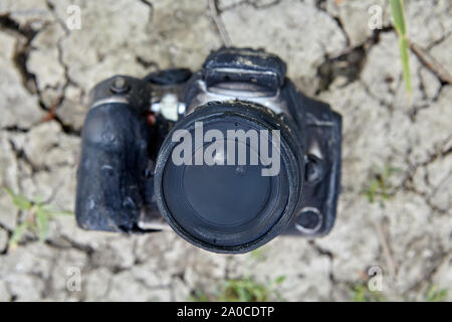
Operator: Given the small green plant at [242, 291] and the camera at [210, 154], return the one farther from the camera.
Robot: small green plant
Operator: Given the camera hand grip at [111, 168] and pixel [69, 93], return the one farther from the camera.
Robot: pixel [69, 93]
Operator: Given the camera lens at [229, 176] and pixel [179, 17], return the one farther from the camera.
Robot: pixel [179, 17]
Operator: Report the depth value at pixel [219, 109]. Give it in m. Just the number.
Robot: 0.380
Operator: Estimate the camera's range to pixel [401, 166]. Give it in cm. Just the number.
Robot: 52.3
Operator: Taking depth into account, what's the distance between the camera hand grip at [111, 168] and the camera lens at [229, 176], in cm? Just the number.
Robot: 7.3
